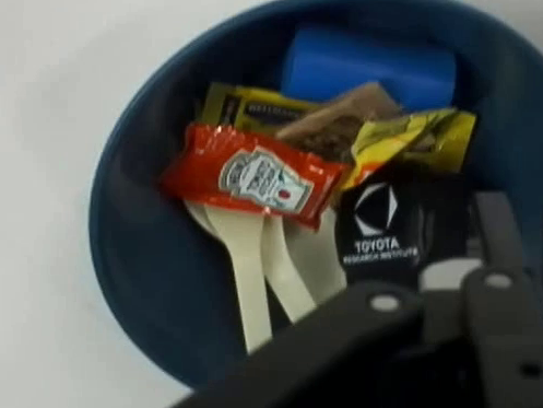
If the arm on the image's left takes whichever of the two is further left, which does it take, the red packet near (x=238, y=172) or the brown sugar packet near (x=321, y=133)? the red packet
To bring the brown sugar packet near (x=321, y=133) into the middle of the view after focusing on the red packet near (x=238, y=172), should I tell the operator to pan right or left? right
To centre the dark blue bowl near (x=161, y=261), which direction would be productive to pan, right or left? left
